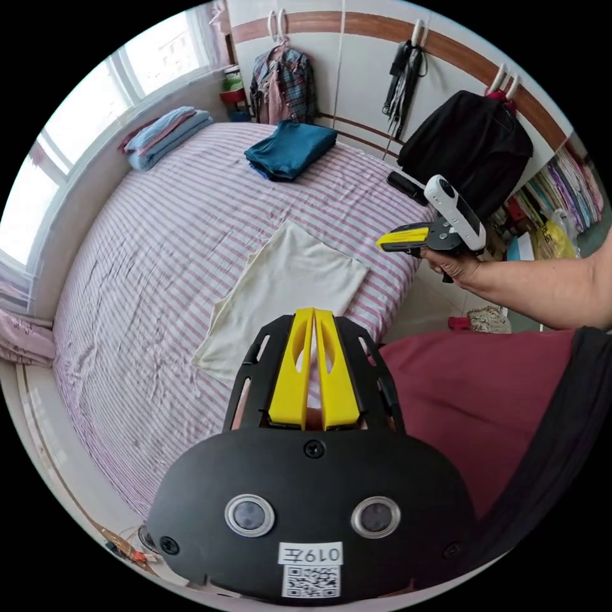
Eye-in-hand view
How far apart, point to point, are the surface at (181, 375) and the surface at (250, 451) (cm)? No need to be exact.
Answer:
about 62 cm
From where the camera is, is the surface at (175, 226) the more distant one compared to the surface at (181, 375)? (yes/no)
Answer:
yes
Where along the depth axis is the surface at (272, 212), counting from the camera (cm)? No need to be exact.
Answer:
about 57 cm
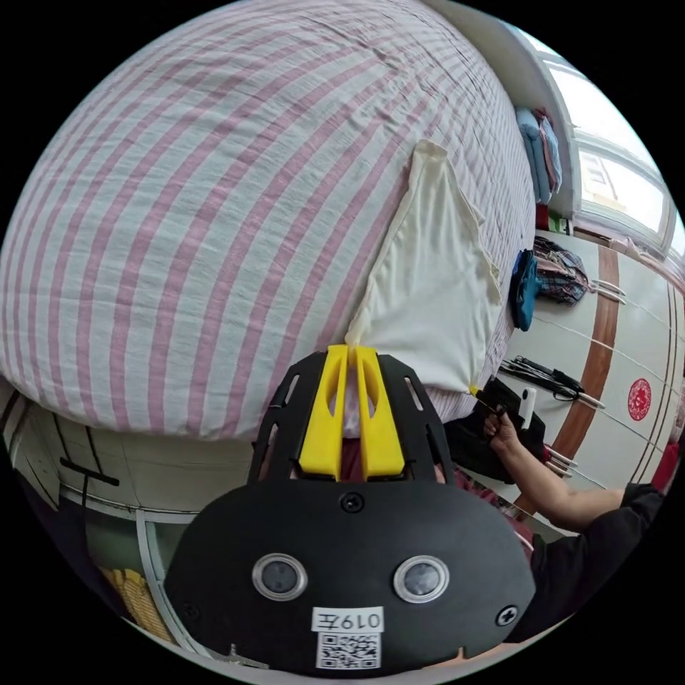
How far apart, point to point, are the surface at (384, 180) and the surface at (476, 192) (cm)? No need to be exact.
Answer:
about 29 cm
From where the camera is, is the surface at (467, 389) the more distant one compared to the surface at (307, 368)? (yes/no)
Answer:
yes
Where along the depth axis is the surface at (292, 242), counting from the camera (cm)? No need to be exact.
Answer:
about 15 cm
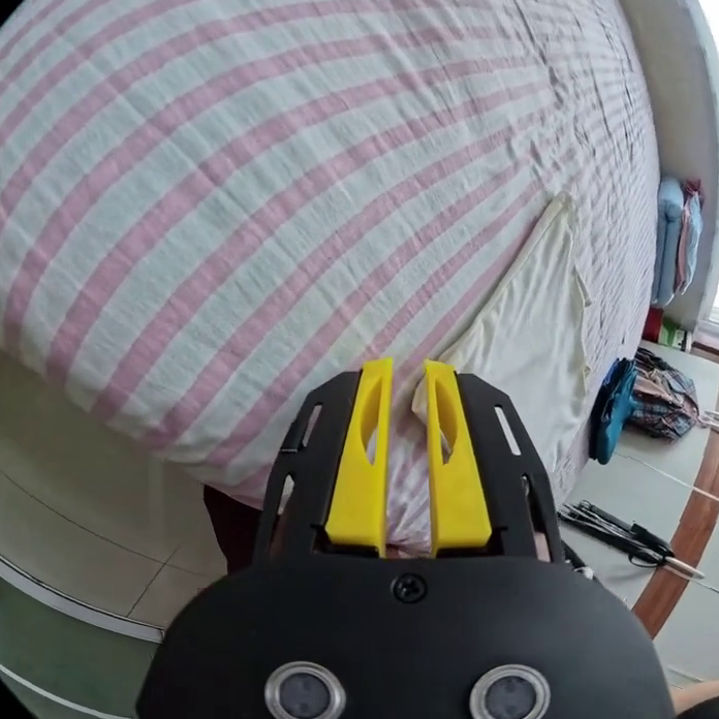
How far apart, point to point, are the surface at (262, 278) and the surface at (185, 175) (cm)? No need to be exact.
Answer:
about 6 cm
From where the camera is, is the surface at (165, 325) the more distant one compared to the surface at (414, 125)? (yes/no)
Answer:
no
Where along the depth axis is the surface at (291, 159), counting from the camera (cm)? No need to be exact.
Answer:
about 13 cm
